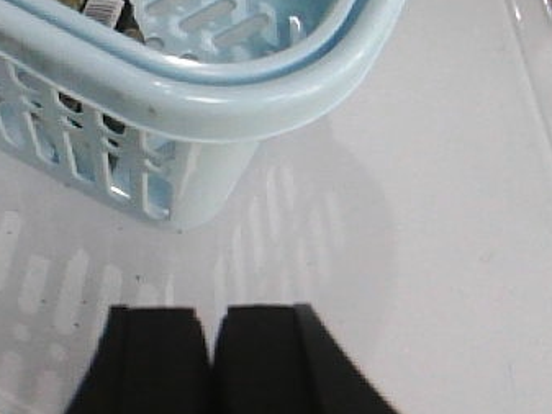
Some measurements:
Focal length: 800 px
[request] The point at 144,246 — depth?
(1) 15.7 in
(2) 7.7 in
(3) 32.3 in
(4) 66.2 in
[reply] 1
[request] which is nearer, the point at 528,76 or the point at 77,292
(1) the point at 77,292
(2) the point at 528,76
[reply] 1
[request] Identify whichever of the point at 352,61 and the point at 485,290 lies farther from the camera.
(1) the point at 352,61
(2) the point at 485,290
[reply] 2
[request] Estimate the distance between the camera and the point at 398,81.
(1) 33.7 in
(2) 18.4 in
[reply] 2
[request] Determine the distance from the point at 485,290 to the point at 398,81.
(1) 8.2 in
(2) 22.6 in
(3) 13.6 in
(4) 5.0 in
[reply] 4
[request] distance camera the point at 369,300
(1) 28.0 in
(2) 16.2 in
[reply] 2
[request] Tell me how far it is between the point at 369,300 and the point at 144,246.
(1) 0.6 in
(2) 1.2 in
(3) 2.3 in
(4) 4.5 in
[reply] 4
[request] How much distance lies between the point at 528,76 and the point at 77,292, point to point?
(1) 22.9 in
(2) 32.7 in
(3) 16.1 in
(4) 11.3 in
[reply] 4
